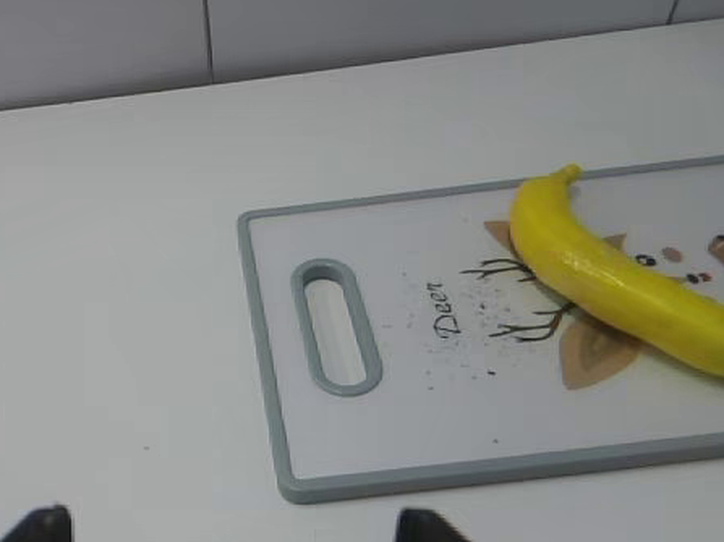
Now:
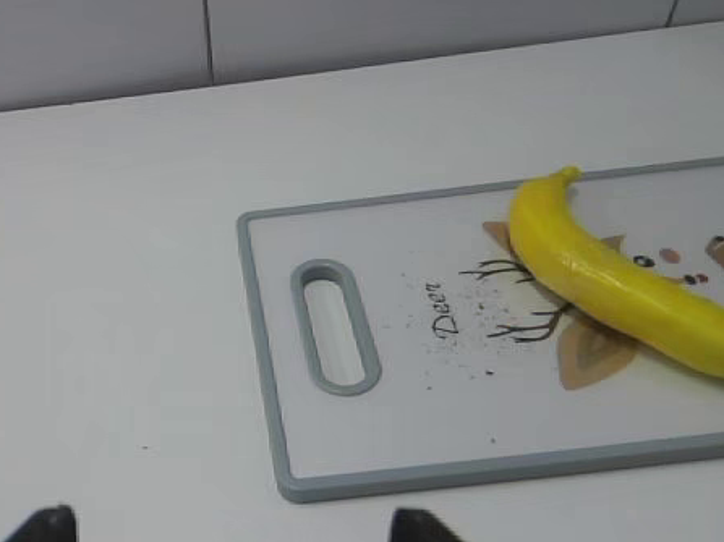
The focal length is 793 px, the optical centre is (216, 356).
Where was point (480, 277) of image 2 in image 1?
[481, 276]
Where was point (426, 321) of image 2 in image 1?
[428, 320]
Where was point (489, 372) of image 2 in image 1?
[491, 372]
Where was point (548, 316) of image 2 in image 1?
[550, 315]
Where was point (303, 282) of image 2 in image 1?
[304, 282]
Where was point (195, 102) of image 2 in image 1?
[194, 101]
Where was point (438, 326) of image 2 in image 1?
[439, 325]
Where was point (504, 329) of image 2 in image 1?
[506, 328]
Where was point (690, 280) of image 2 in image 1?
[693, 279]
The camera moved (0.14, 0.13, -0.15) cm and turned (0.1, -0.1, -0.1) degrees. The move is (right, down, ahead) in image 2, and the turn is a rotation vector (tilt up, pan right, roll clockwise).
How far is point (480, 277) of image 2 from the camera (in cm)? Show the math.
Same point in image 1: (481, 276)
Lens distortion: small
Without the rotation = (481, 276) rotated by (-0.1, 0.1, 0.1) degrees = (483, 278)
Shift in x = 483 - 480 = 3 px, too small to triangulate
Depth ≈ 48.6 cm
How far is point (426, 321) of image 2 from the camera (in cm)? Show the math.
Same point in image 1: (428, 320)
Lens distortion: small
Without the rotation = (428, 320) rotated by (-0.1, 0.1, 0.1) degrees = (430, 322)
Shift in x = 430 - 426 = 4 px, too small to triangulate
Depth ≈ 46.5 cm
